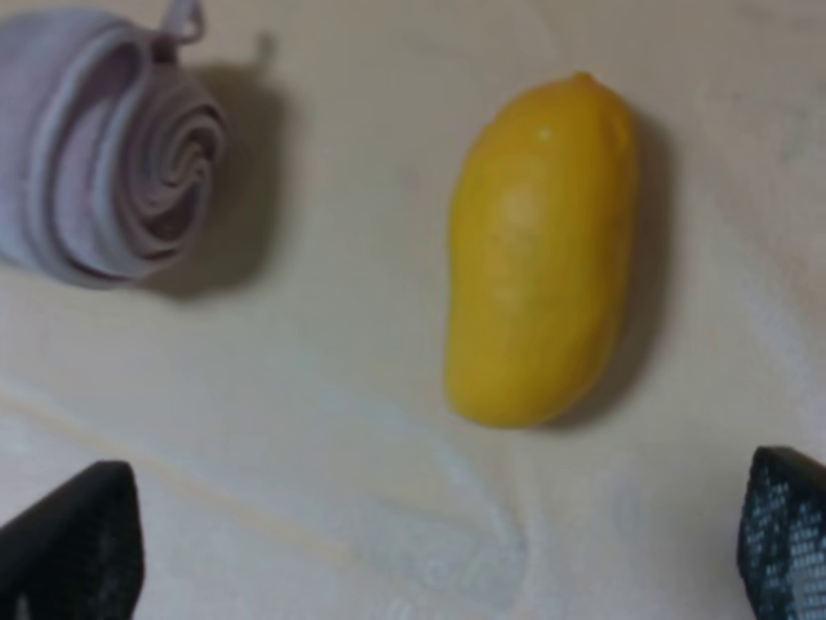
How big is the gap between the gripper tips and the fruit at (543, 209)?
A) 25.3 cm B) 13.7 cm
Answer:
B)
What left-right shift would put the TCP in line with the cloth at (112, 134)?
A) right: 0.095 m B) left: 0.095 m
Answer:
B)
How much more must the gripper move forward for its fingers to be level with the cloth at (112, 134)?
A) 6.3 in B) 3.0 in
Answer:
A)
